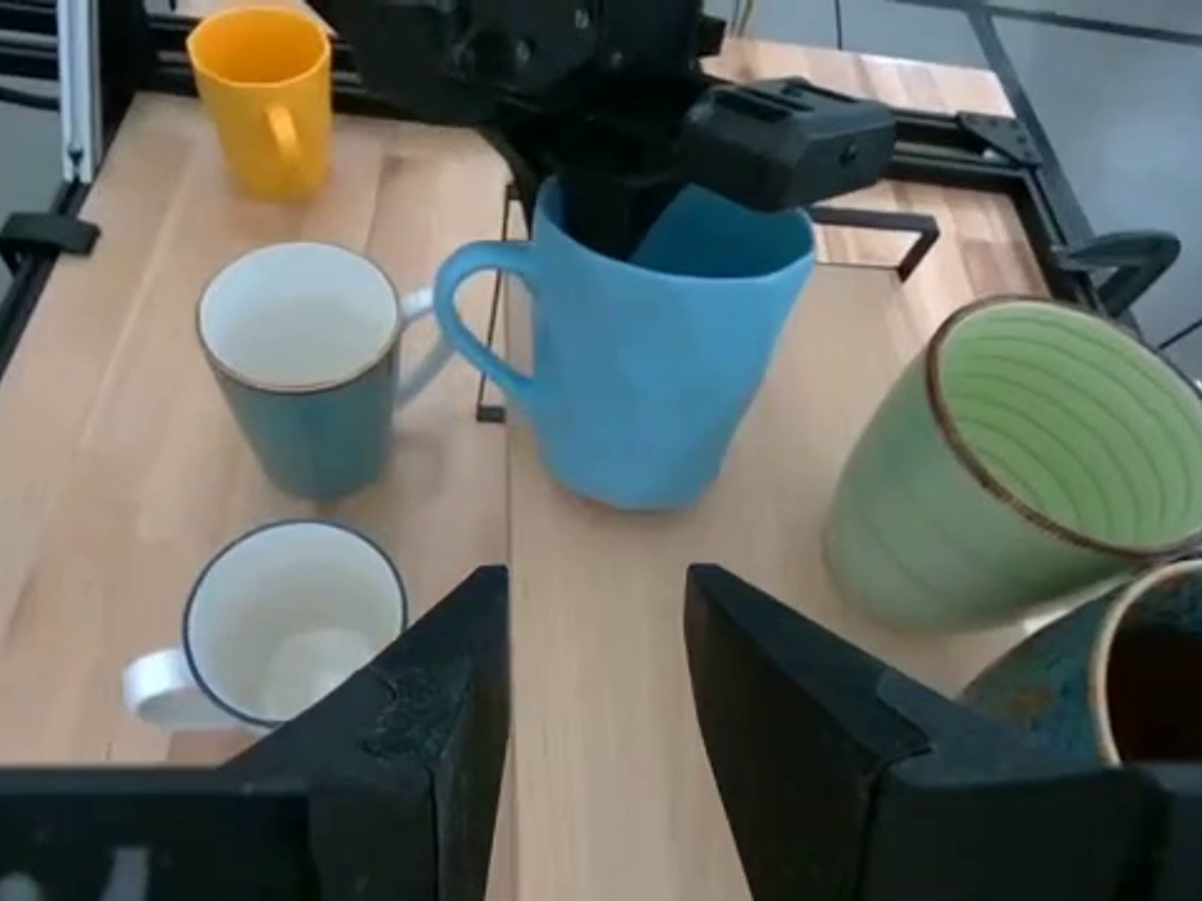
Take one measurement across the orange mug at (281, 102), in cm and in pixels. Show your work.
True size ≈ 7.6 cm
Edge pixels: (206, 106), (328, 101)
Size in the image = √((328 - 206)² + (106 - 101)²) = 122 px
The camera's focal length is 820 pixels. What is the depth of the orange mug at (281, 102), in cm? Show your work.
Distance from the camera = focal length · true size / size in the image = 820 · 7.6 / 122 = 51.1 cm
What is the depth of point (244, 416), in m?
0.39
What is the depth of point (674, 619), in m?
0.29
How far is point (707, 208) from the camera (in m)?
0.26
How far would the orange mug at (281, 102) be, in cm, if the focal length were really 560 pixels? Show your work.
Distance from the camera = focal length · true size / size in the image = 560 · 7.6 / 122 = 34.9 cm
